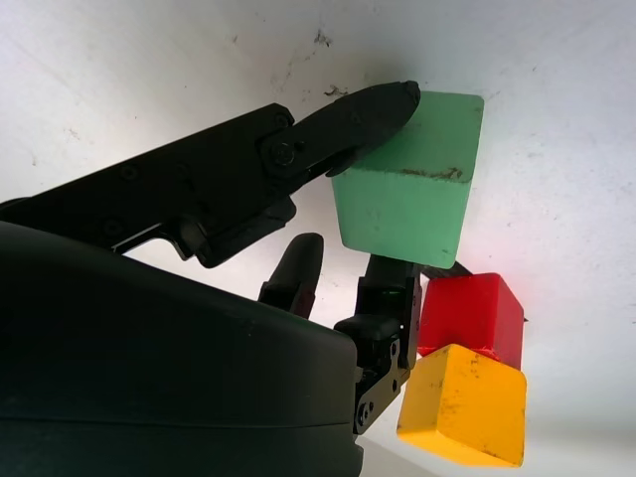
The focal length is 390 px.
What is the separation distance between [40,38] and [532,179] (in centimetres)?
25.6

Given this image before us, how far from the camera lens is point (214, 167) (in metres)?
0.082

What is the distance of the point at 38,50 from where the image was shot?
0.697 feet

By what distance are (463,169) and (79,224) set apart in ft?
0.326

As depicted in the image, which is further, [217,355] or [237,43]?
[237,43]

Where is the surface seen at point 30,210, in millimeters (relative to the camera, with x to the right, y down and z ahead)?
(-49, -5, 64)

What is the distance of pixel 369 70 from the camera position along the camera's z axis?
15.4 centimetres

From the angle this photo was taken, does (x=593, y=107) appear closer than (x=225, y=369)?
No

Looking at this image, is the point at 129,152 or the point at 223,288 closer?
the point at 129,152

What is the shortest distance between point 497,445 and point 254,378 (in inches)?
6.56

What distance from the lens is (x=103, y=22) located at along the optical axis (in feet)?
0.595

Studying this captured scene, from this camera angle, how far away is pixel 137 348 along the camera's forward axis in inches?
2.17

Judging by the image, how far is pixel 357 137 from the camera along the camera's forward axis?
0.331ft

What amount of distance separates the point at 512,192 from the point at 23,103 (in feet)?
1.007

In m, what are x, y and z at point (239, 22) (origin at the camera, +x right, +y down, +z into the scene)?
(-0.035, -0.088, 0.157)

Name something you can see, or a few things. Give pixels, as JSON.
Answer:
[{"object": "green block", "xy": [408, 189]}]

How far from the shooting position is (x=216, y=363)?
0.209 ft

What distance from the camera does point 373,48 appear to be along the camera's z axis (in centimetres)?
14.6
